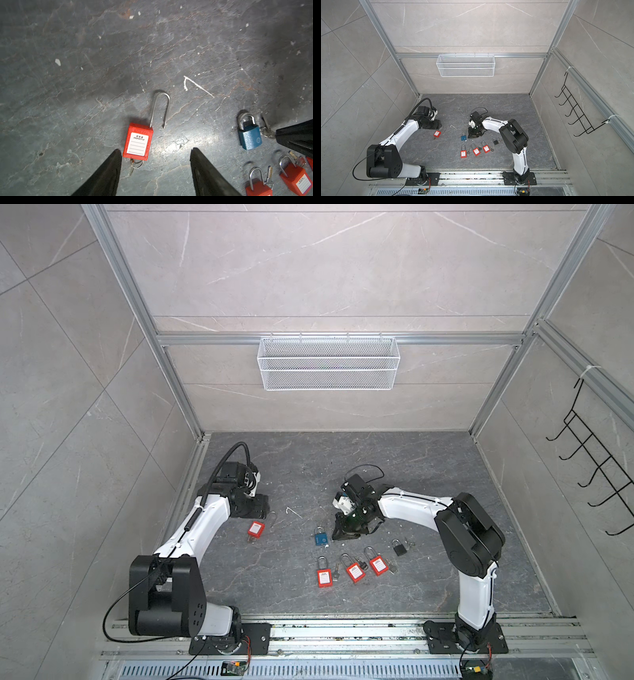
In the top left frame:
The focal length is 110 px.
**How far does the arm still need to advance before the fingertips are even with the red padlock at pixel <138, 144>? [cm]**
5.6

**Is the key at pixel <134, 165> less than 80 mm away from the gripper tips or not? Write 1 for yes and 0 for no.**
0

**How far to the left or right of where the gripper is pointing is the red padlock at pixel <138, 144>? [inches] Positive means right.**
-1.0

